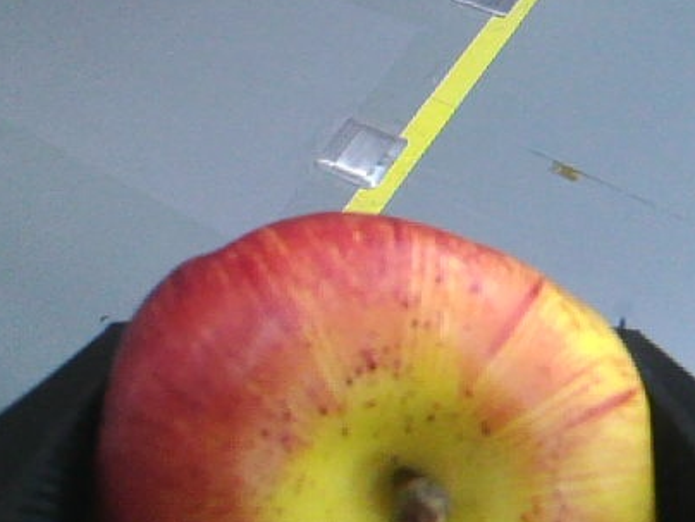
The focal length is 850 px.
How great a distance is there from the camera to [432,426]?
0.096m

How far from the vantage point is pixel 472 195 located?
1.335 m

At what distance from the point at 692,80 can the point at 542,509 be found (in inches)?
56.99

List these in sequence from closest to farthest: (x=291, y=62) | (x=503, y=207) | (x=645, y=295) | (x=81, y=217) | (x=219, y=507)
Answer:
(x=219, y=507)
(x=645, y=295)
(x=503, y=207)
(x=81, y=217)
(x=291, y=62)

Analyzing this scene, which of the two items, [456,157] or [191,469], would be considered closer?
[191,469]

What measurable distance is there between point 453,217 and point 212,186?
0.407m

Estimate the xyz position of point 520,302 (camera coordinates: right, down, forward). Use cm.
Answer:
(2.0, 0.5, 9.9)

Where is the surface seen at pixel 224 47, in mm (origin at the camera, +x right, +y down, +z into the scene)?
(-234, -405, 1595)

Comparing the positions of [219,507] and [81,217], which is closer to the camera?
[219,507]

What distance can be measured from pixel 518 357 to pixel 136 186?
4.615ft

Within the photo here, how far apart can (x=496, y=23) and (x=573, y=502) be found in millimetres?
1525

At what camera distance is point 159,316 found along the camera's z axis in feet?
0.334

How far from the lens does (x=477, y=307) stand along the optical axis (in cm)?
9.8

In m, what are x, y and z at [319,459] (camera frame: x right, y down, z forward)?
(-0.003, 0.021, 0.094)

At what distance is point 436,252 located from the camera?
10.0 cm

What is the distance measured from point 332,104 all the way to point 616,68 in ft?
1.621

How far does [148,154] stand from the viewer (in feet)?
4.852

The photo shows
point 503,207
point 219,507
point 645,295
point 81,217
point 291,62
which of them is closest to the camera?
point 219,507

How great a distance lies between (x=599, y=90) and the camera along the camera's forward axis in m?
1.407

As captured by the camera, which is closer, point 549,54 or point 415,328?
point 415,328

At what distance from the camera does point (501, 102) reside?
1426mm

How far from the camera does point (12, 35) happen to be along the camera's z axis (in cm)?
170.0
